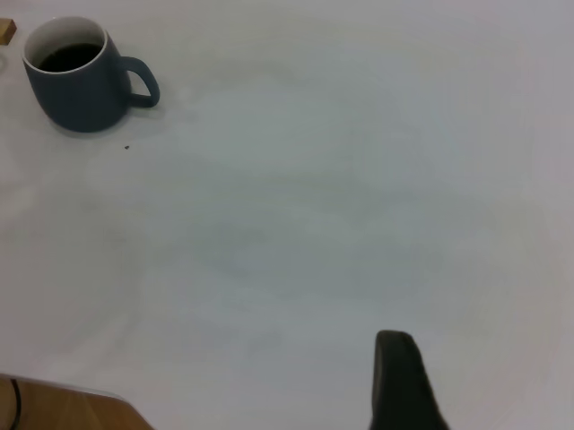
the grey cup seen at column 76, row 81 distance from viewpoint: 21in
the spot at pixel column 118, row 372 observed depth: 18in
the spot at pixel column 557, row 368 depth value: 19in
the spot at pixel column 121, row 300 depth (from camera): 20in
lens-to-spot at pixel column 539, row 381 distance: 18in
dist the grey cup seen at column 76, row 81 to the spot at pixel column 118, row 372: 11in
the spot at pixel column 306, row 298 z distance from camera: 20in
